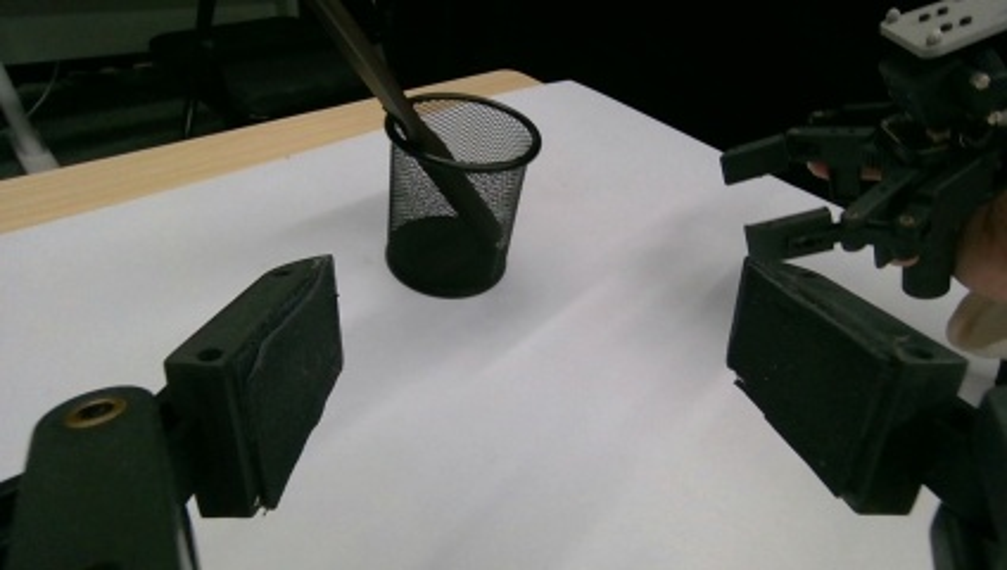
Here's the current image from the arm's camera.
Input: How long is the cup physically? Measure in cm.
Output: 12.6 centimetres
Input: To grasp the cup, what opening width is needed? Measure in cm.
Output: 7.4 centimetres
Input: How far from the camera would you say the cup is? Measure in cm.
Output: 27.6 centimetres
